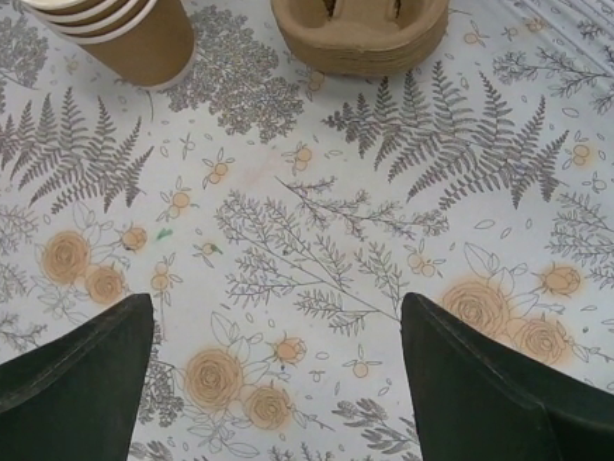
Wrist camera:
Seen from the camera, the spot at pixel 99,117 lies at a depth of 42.5 centimeters.
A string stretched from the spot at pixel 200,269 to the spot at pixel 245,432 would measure 11.3 centimeters.
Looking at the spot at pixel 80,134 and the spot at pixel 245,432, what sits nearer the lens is the spot at pixel 245,432.
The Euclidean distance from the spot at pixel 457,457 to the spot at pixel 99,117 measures 39.6 centimeters.
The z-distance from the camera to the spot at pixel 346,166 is 38.0 centimeters.
